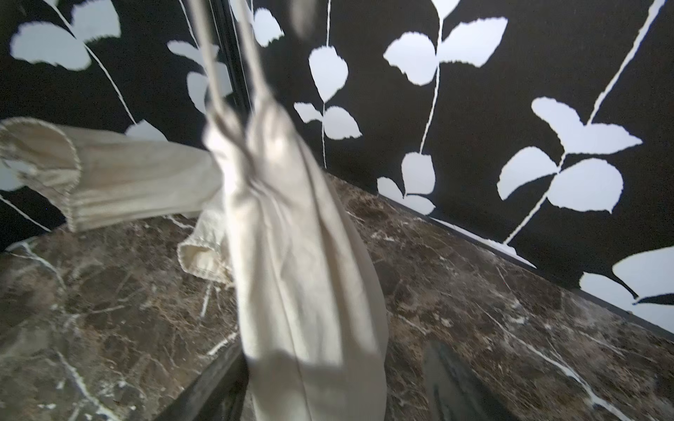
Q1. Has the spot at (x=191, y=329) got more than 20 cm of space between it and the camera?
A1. Yes.

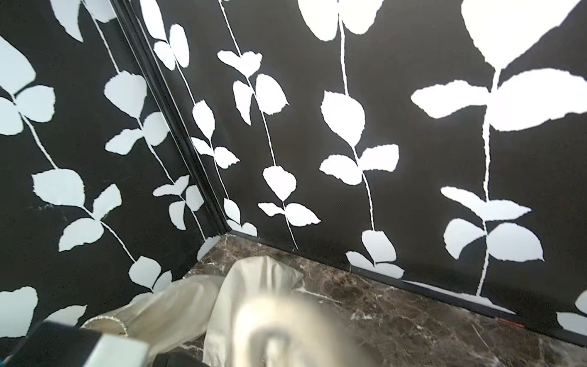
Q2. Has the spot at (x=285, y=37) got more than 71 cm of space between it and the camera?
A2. No.

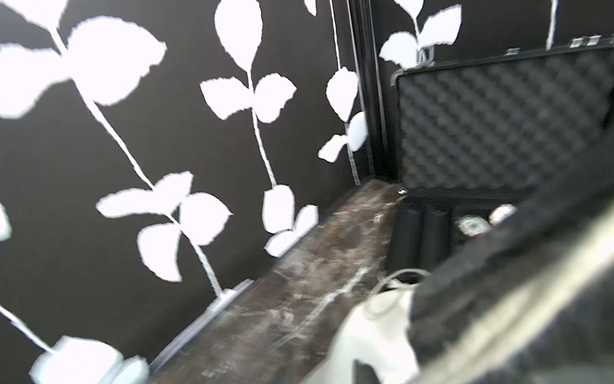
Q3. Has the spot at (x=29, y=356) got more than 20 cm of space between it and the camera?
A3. Yes.

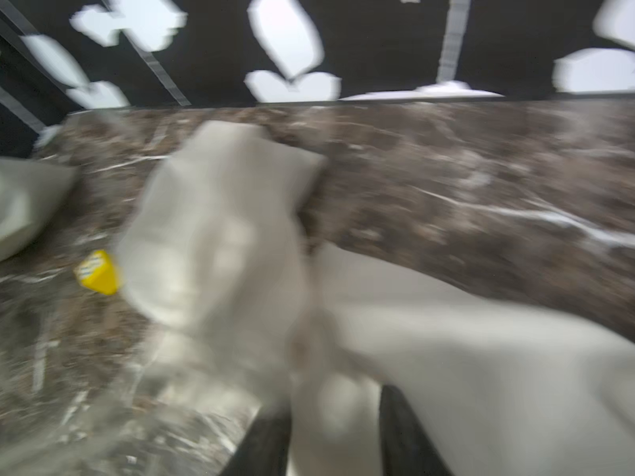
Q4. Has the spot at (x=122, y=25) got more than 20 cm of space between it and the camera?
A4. Yes.

